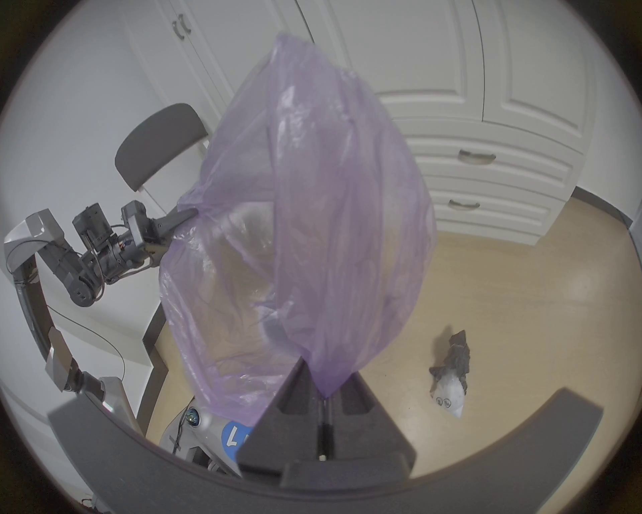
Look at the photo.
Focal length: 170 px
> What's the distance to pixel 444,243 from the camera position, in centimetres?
60.0 cm
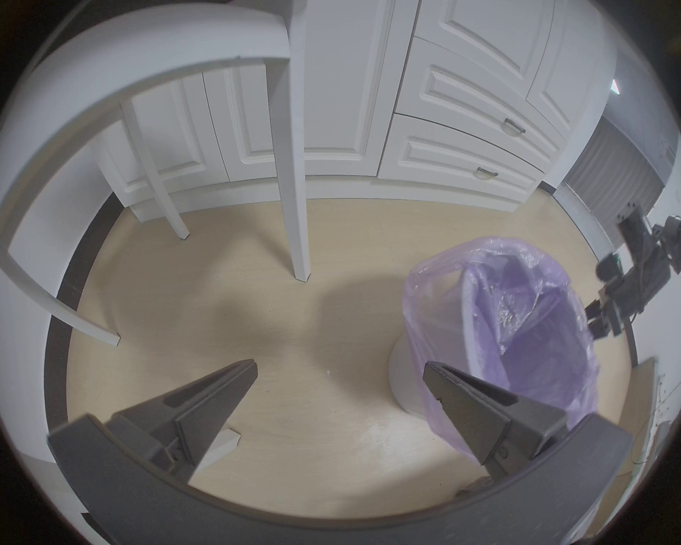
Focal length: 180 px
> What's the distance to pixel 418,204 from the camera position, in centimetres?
58.1 cm
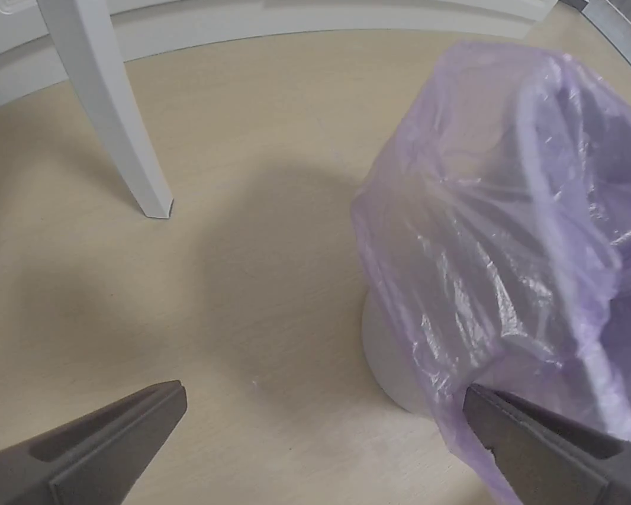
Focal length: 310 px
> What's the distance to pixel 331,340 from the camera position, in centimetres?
28.9 cm
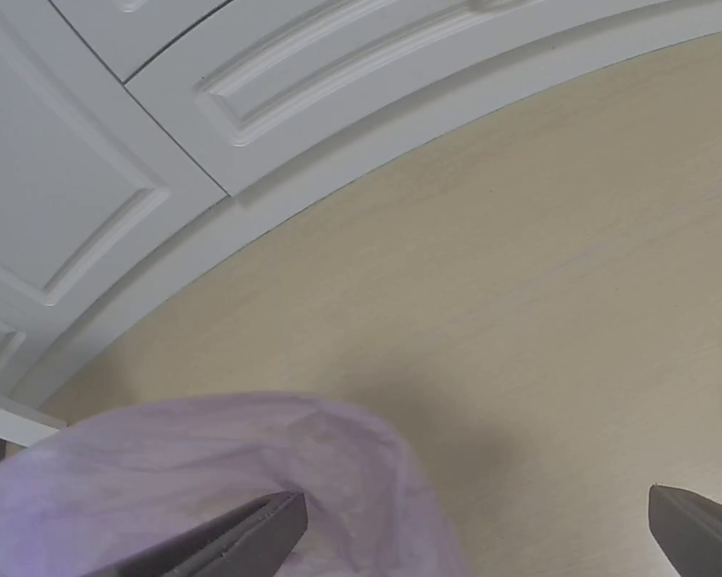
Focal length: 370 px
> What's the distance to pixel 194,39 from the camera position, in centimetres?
32.4 cm
